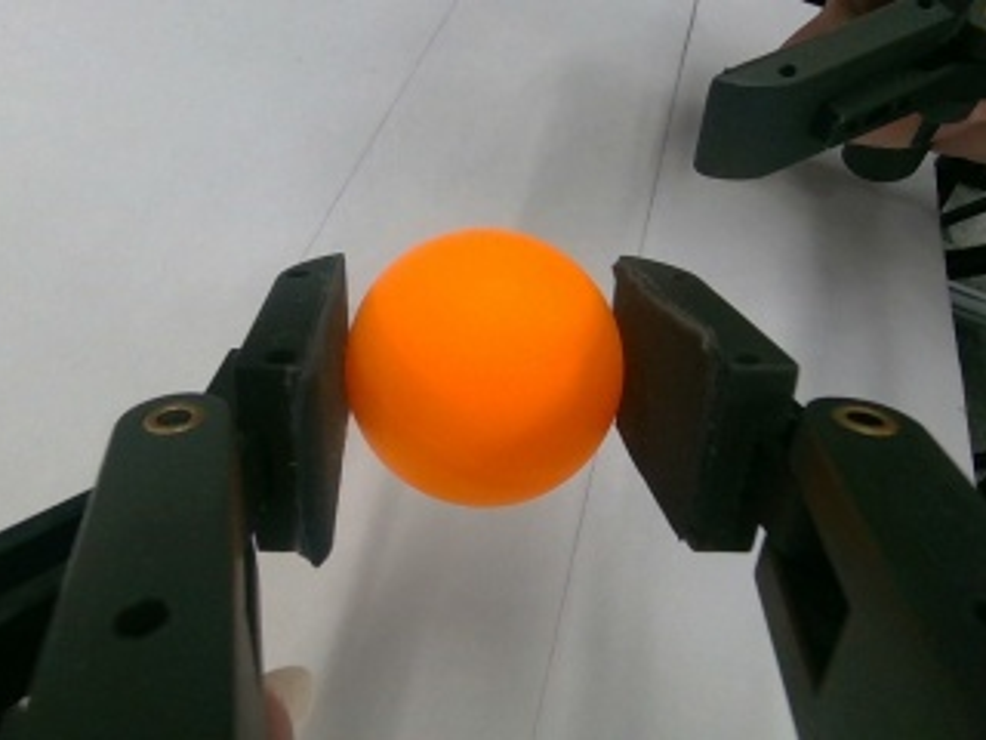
Question: Could you tell me the width of the orange ball @ (485, 353)? Tell me briefly.
Answer: Around 3.7 centimeters across.

